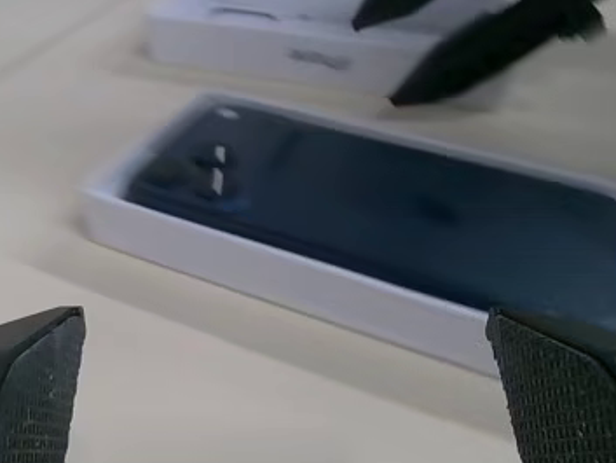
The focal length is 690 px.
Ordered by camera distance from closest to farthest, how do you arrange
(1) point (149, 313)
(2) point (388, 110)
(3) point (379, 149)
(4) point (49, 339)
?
(4) point (49, 339) < (1) point (149, 313) < (3) point (379, 149) < (2) point (388, 110)

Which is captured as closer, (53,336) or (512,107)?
(53,336)

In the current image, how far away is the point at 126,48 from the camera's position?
1.268 ft

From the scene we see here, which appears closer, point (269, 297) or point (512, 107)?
point (269, 297)

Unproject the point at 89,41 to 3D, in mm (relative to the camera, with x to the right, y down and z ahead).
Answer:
(-126, -110, 392)

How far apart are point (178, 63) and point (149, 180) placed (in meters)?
0.15

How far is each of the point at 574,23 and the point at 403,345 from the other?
17.0 centimetres

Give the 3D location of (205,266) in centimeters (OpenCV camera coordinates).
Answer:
(-3.4, 1.2, 22.6)

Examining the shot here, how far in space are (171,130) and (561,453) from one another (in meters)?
0.21

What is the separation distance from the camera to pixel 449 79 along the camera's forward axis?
318 mm

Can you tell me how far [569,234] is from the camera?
242 millimetres

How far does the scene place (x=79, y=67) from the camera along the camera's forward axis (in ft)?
1.19

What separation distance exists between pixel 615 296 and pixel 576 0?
13.8 centimetres

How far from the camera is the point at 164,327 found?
0.687 feet

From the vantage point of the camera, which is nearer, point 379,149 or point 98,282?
point 98,282

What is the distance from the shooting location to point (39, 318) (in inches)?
3.55

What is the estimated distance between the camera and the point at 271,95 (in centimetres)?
35.2

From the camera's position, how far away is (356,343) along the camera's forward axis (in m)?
0.21

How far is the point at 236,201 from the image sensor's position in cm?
23.5

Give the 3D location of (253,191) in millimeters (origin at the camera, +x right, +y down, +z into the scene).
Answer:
(-19, -14, 241)

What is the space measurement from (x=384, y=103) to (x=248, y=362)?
0.19 m

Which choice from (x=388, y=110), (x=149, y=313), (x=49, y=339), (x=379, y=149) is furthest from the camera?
(x=388, y=110)

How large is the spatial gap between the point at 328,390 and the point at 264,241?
0.175ft
